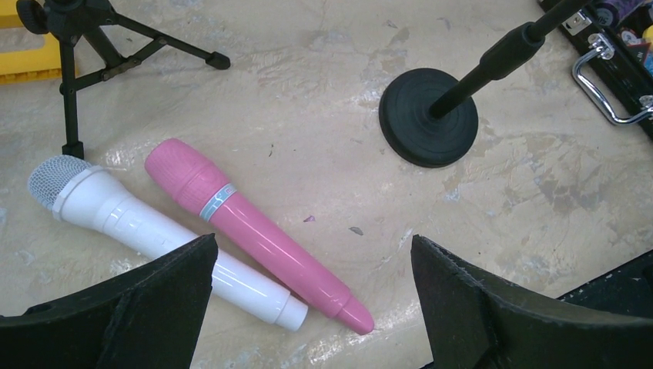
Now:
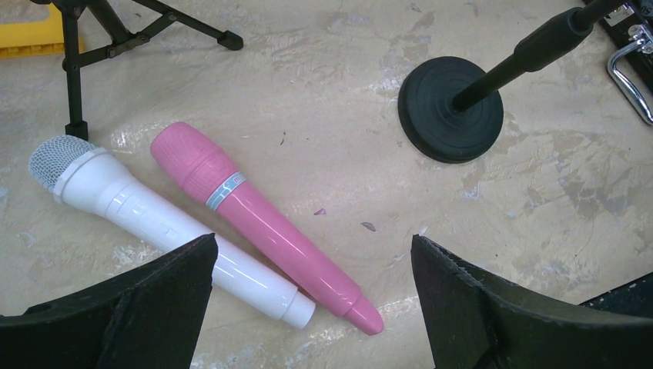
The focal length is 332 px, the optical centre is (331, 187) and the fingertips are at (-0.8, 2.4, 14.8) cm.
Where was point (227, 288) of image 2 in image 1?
[222, 295]
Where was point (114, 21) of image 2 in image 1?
[107, 47]
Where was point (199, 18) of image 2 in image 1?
[188, 41]
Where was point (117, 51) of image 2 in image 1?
[110, 75]
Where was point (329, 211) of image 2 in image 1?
[317, 217]
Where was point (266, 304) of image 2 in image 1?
[260, 308]
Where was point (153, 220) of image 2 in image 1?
[149, 232]
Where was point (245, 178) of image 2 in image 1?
[236, 189]
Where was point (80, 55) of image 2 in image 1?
[76, 79]
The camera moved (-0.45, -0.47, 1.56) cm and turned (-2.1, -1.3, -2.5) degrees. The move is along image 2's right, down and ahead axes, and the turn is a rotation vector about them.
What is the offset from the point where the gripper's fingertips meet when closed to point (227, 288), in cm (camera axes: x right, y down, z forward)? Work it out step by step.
In image 1: (222, 295)
Lens distortion: small
Corrected for the turn = (222, 295) rotated by (2.1, 1.3, 2.5) degrees = (227, 276)
Parallax in y = 276 − 288 = -12 px
Pixels from centre = 276 − 187 = 89 px
Depth = (focal length × move down − pixels from centre × move ahead) / parallax = (332 × (-0.47) − 89 × 1.56) / (-12) = (-156.04 − 138.84) / (-12) = -294.88 / (-12) = 24.6 cm
Right of the camera = (x − centre x) × depth / focal length = (227 − 331) × 24.6 / 332 = -7.7 cm
Down from the camera = (y − centre y) × depth / focal length = (288 − 187) × 24.6 / 332 = 7.5 cm
Offset = (right, down, depth) − fingertips = (-7.7, 7.5, 24.6) − (-0.8, 2.4, 14.8) = (-6.9, 5.1, 9.8) cm
Between the fingers? no
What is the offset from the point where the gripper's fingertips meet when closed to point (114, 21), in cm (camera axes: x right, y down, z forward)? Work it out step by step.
In image 1: (107, 47)
Lens distortion: small
Corrected for the turn = (107, 47) rotated by (2.1, 1.3, 2.5) degrees = (121, 25)
Parallax in x = 121 − 114 = 7 px, too small to triangulate
Estimated depth ≈ 24.7 cm
Right of the camera ≈ -16.4 cm
Down from the camera ≈ -12.5 cm
Offset = (right, down, depth) − fingertips = (-16.4, -12.5, 24.7) − (-0.8, 2.4, 14.8) = (-15.6, -14.9, 9.9) cm
Between the fingers? no
